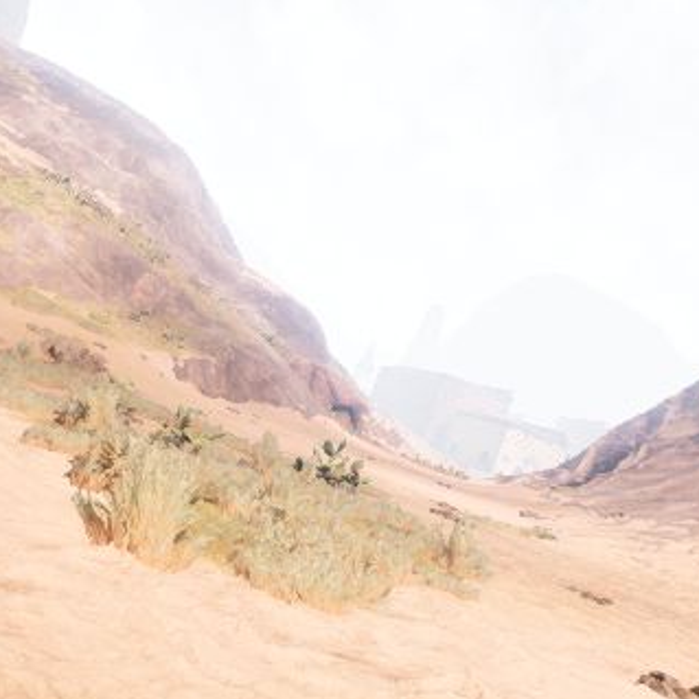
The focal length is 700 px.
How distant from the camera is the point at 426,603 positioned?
375 centimetres

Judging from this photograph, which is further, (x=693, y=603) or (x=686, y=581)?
(x=686, y=581)

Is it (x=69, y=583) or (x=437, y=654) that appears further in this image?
(x=437, y=654)

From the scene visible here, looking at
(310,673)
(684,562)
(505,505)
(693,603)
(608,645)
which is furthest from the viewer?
(505,505)

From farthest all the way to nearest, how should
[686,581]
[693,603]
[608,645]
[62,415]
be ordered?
[686,581] > [693,603] > [62,415] > [608,645]

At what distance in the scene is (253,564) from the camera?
3.15 meters

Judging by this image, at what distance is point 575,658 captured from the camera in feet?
12.4

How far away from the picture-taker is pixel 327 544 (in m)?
4.07

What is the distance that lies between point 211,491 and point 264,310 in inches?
2041

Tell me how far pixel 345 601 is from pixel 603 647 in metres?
2.35

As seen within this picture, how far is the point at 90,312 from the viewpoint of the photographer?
2113 cm

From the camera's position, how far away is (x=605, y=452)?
3210 cm

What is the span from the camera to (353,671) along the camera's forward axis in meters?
2.32

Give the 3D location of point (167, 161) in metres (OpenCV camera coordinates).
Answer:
(-17.27, -17.21, 66.56)

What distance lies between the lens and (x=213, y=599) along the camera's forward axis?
8.23 ft

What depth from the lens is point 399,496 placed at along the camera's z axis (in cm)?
1110

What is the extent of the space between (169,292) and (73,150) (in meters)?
28.7

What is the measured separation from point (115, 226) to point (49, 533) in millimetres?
30141

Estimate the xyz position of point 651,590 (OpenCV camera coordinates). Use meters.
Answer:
(3.78, 3.10, 9.03)

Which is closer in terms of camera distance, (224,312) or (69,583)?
(69,583)

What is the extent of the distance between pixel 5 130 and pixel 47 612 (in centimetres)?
5003

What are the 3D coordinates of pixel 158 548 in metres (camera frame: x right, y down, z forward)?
(-0.78, 0.82, 2.72)

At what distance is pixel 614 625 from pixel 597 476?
25491mm
